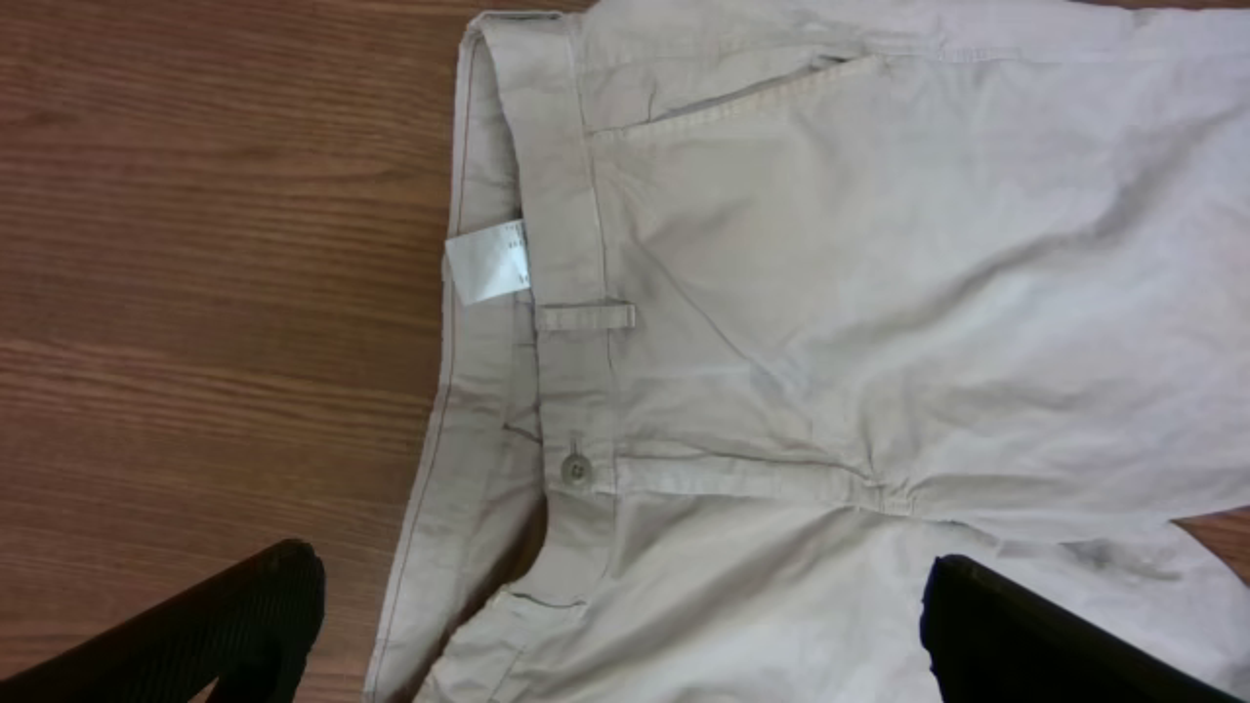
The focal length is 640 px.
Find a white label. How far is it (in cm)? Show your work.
Pixel: (489, 256)
Edge pixels: (451, 273), (527, 252)
Apparent size = √((527 - 451)² + (273 - 252)²) = 79 px
Physical size ≈ 4.3 cm
Depth = focal length × physical size / apparent size = 640 × 4.3 / 79 = 34.8 cm
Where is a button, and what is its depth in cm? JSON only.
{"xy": [575, 469], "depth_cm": 36.8}
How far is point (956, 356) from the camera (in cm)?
36.9
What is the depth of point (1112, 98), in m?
0.355
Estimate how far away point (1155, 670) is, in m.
0.061
